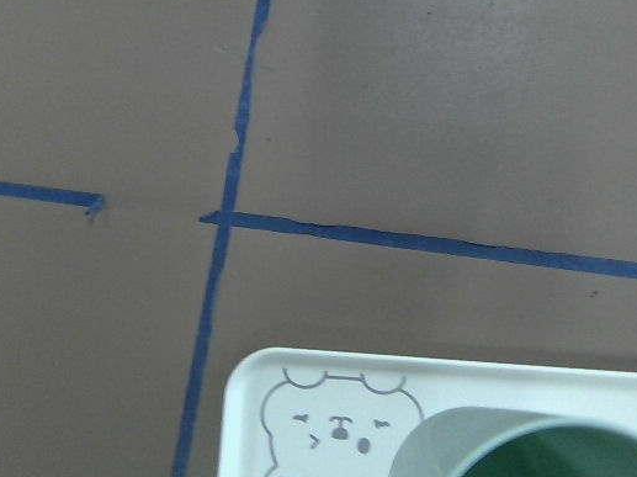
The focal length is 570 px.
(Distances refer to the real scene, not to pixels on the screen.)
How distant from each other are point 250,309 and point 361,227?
92 mm

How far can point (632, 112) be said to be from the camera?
354 millimetres

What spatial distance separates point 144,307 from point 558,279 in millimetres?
272

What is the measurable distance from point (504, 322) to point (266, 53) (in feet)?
0.79

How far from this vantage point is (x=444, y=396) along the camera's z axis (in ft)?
1.16

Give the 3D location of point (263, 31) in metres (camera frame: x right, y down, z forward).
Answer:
(-0.039, -0.144, 0.397)

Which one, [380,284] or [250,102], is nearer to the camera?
[380,284]

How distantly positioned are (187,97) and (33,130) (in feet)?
0.38

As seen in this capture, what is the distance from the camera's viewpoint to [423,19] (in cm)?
38.0

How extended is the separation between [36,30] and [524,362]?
16.24 inches

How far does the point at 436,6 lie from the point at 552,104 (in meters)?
0.10

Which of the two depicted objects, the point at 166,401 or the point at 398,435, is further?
the point at 166,401

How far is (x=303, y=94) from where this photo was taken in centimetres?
38.8

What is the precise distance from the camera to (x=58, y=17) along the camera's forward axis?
1.381ft

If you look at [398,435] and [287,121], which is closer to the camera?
[398,435]

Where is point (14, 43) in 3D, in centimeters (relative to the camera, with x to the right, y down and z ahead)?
(-22.4, -14.3, 42.4)

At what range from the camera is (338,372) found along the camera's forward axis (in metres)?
0.37

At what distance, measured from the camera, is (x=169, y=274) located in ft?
1.28

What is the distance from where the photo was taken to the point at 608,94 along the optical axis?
35.8cm

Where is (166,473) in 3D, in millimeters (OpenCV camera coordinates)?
(-99, 154, 379)

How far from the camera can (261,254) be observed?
38.2 cm
